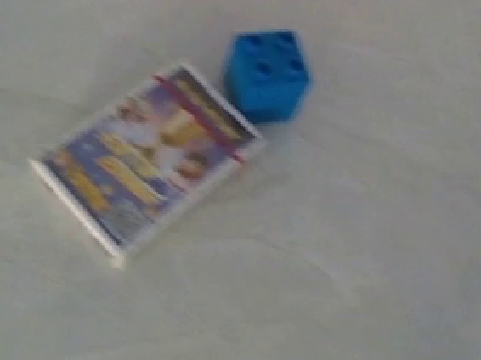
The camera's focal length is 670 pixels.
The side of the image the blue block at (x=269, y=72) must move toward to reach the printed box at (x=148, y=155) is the left.
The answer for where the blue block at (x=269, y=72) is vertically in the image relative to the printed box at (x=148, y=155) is up.
